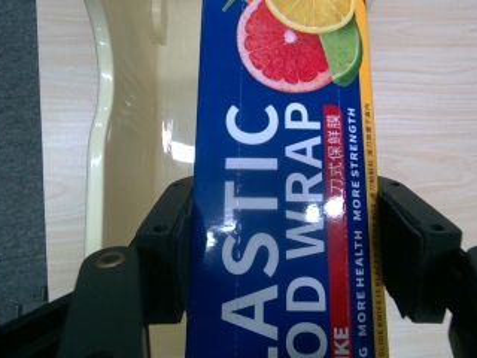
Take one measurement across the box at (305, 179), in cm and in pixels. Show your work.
Physical span ≈ 5.0 cm
Edge pixels: (196, 179), (376, 179)
Span in the image = 376 − 196 = 180 px
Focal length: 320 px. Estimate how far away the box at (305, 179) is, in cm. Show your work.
Distance = focal length × physical span / span in the image = 320 × 5.0 / 180 = 8.9 cm
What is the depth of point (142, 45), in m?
0.296
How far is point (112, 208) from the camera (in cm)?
21.2
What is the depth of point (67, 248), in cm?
33.4
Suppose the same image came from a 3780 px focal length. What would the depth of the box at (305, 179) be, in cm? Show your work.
Distance = focal length × physical span / span in the image = 3780 × 5.0 / 180 = 105.0 cm
